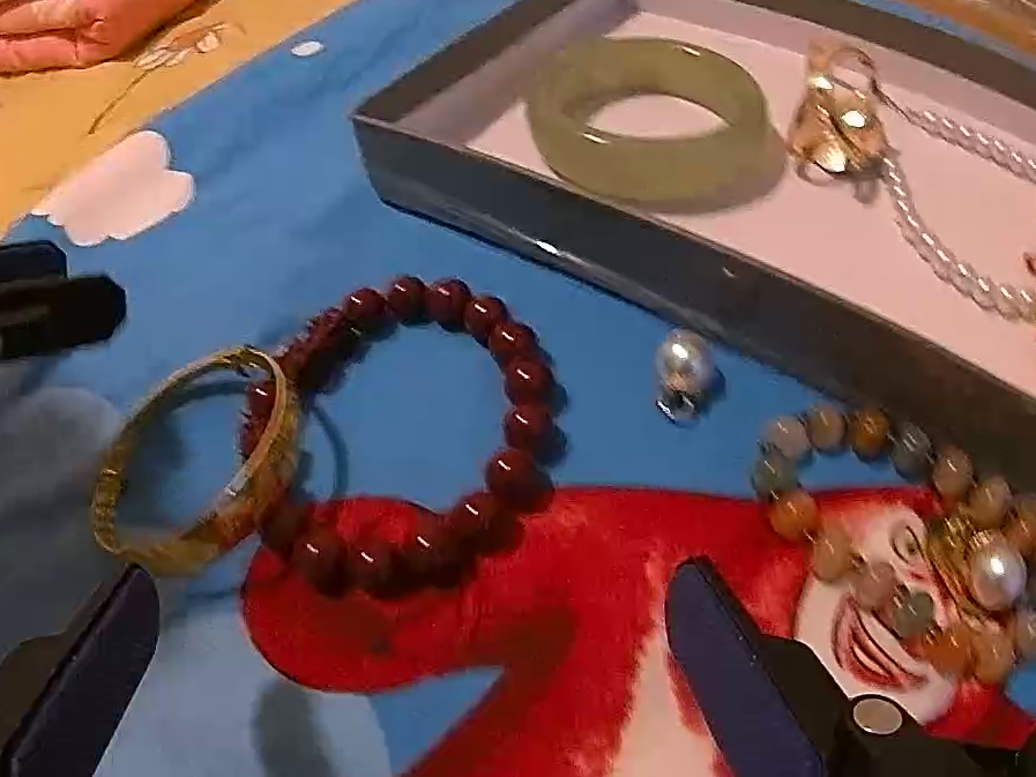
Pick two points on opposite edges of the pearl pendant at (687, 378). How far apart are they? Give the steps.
Actual size ≈ 2.0 cm
Opposite edges: (686, 331), (689, 418)
Size in the image = √((689 − 686)² + (418 − 331)²) = 87 px
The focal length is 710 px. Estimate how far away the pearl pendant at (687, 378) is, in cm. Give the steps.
Depth = focal length × actual size / size in the image = 710 × 2.0 / 87 = 16.3 cm
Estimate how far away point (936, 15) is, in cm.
23.9
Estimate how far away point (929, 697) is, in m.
0.102
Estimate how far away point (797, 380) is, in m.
0.152
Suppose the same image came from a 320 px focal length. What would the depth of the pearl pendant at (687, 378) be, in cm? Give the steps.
Depth = focal length × actual size / size in the image = 320 × 2.0 / 87 = 7.4 cm
